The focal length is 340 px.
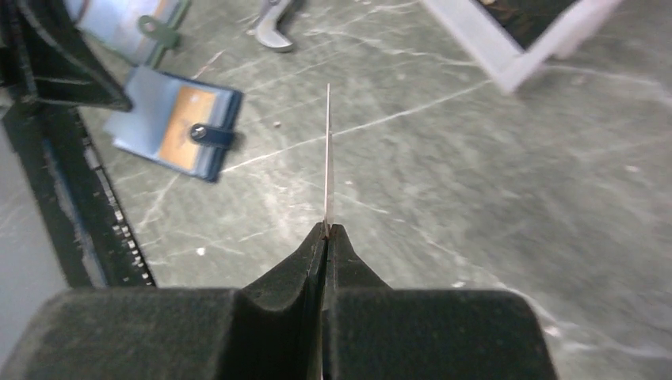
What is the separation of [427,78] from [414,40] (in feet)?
0.128

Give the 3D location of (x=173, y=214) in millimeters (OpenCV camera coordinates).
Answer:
(-192, 29, 389)

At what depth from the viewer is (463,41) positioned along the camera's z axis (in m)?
0.266

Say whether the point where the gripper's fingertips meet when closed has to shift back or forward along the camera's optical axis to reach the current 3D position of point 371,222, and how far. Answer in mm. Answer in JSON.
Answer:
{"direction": "forward", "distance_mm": 163}

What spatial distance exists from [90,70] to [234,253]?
0.738 feet

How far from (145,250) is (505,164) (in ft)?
1.290

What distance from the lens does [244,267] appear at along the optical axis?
353 mm

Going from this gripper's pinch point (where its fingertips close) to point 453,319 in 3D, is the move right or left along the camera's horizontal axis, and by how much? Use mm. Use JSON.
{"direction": "right", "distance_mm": 16}

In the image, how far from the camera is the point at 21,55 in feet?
0.997

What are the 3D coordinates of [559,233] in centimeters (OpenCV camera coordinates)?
(16.8, 3.5, 26.3)

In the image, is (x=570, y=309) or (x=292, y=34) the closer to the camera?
(x=570, y=309)

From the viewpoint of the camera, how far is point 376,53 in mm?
323

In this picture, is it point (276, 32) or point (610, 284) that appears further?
point (276, 32)

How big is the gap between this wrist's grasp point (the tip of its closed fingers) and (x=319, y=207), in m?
0.181

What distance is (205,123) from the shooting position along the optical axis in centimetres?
36.6

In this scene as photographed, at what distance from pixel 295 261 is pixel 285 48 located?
11.78 inches

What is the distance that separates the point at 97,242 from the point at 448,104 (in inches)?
17.33

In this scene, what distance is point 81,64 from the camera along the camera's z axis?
32.2 centimetres

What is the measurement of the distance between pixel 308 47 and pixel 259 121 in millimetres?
91

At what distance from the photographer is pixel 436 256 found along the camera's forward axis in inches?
11.48

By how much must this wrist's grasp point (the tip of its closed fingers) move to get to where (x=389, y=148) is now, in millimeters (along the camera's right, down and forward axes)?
(49, -55, 163)

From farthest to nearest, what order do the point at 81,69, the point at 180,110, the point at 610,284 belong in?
the point at 180,110
the point at 81,69
the point at 610,284

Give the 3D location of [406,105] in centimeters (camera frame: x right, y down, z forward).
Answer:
(5.8, -7.5, 31.0)

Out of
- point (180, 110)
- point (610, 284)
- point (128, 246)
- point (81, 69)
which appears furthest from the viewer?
point (128, 246)

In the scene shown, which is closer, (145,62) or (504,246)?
(504,246)

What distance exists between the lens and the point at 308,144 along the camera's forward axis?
0.339 m

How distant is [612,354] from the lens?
24.6 cm
